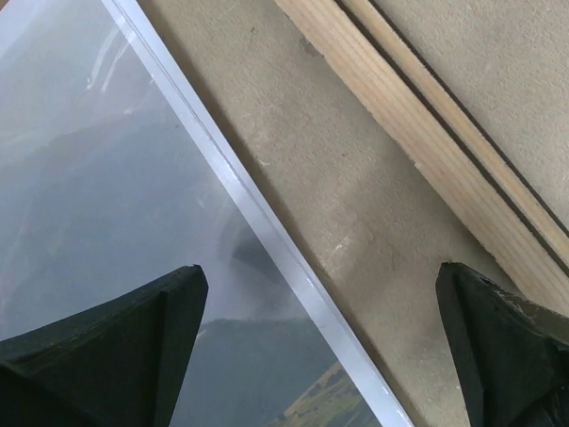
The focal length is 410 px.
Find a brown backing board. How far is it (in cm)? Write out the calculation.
Position in the image: (500, 210)
Edge pixels: (429, 183), (484, 136)
Span in pixels = sqrt((484 - 429)**2 + (183 - 136)**2) = 72 px
Real span ~ 2.5 cm
Distance = focal length * real span / span in pixels = 410 * 2.5 / 72 = 14.2 cm
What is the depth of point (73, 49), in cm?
16.4
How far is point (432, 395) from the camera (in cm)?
16.3
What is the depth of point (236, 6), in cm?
14.9
